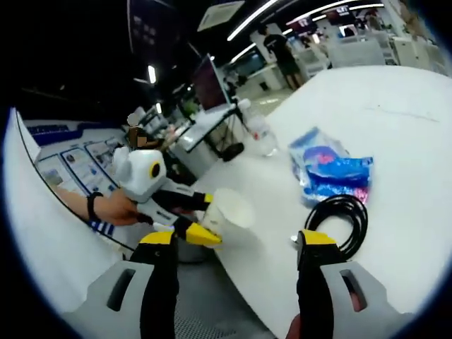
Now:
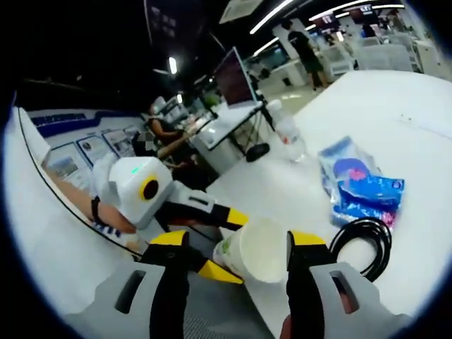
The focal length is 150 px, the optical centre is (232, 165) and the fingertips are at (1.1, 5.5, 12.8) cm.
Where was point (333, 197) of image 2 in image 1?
[302, 180]
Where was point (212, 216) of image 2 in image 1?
[194, 199]
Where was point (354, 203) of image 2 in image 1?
[324, 184]
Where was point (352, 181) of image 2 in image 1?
[321, 165]
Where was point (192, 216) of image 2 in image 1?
[179, 203]
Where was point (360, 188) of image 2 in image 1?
[328, 170]
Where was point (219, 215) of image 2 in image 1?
[198, 198]
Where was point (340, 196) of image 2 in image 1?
[309, 179]
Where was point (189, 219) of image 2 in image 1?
[176, 207]
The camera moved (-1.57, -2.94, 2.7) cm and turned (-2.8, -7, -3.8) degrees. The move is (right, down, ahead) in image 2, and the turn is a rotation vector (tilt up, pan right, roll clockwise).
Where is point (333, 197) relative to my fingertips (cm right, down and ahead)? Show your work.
Match in image 1: (302, 180)
Lens distortion: too large to triangulate
Depth ≈ 21.3 cm
Right of the camera ≈ 17.4 cm
Down from the camera ≈ 5.5 cm
Offset = (right, down, depth) - fingertips = (17.4, 5.5, 21.3) - (1.1, 5.5, 12.8) = (16.3, 0.0, 8.5) cm
Between the fingers? no
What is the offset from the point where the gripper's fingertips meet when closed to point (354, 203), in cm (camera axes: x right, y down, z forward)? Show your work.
Match in image 1: (324, 184)
Lens distortion: too large to triangulate
Depth ≈ 18.1 cm
Right of the camera ≈ 20.2 cm
Down from the camera ≈ 6.3 cm
Offset = (right, down, depth) - fingertips = (20.2, 6.3, 18.1) - (1.1, 5.5, 12.8) = (19.1, 0.8, 5.3) cm
Between the fingers? no
